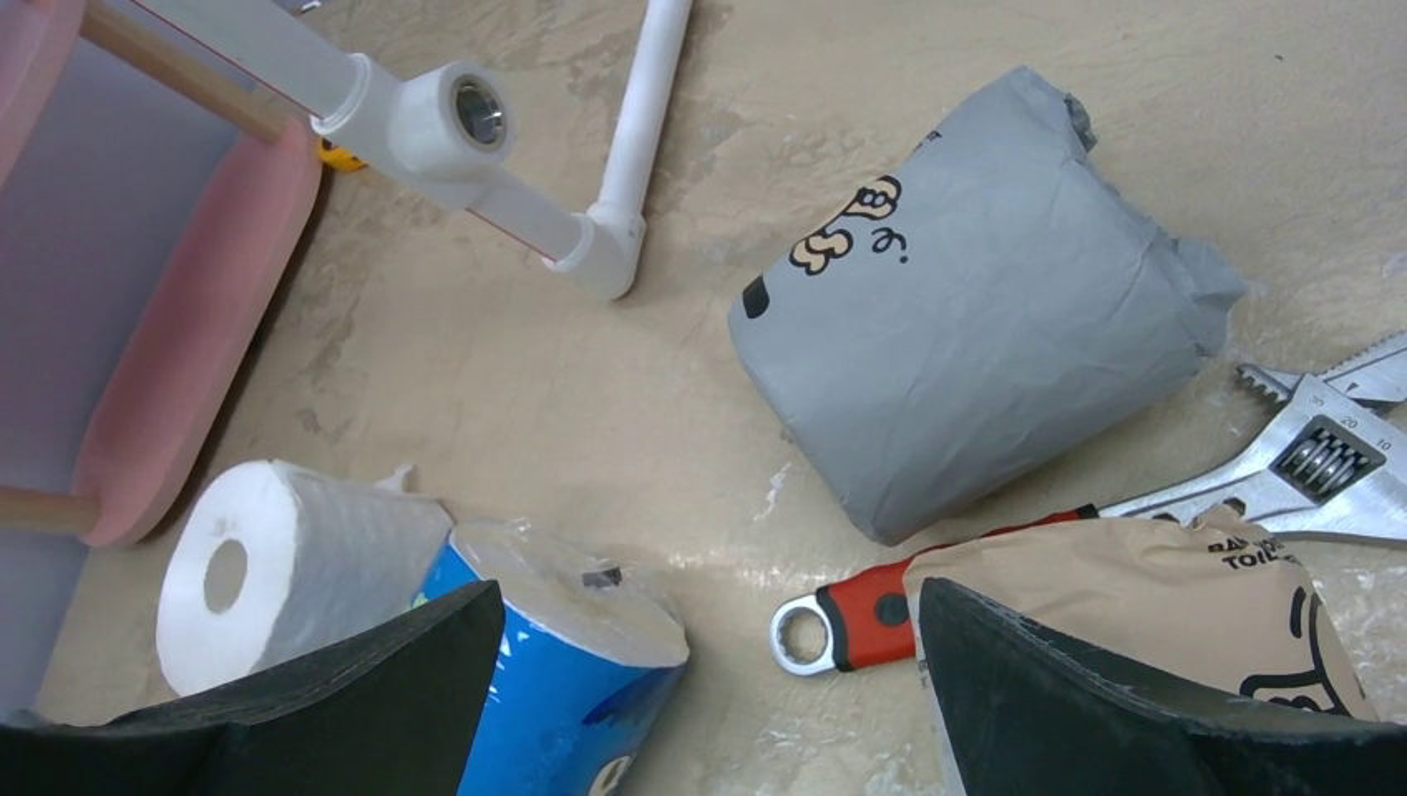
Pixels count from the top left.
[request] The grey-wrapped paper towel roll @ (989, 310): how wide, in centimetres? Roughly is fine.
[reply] Maybe 11 cm.
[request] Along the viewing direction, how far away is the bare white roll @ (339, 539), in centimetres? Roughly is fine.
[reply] About 34 cm from the camera.
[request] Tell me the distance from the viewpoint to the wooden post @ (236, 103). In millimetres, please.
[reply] Roughly 584 mm from the viewpoint.
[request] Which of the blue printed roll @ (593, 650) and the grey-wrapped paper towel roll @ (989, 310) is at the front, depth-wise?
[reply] The grey-wrapped paper towel roll, it seems.
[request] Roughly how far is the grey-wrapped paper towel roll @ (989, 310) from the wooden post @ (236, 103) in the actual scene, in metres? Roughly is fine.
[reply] I'd say 0.65 m.
